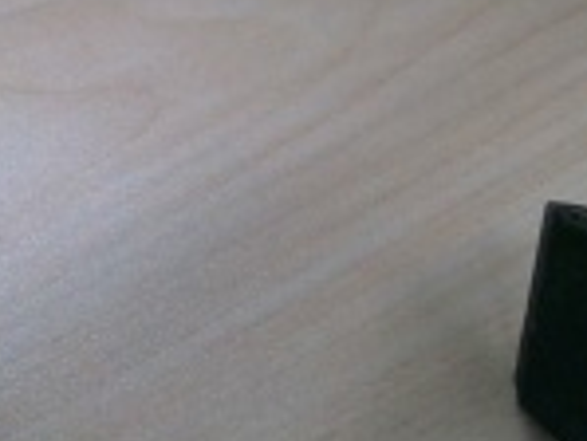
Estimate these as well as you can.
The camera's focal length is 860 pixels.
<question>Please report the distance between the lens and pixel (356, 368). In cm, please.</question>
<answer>10.7 cm</answer>
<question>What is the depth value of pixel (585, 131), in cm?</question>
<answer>12.9 cm</answer>
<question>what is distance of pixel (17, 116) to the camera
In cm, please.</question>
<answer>11.3 cm</answer>
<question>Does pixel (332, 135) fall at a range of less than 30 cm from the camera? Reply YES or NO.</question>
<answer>YES</answer>
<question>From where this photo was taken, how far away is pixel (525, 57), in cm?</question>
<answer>13.4 cm</answer>
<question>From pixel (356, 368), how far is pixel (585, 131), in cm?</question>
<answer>4.9 cm</answer>
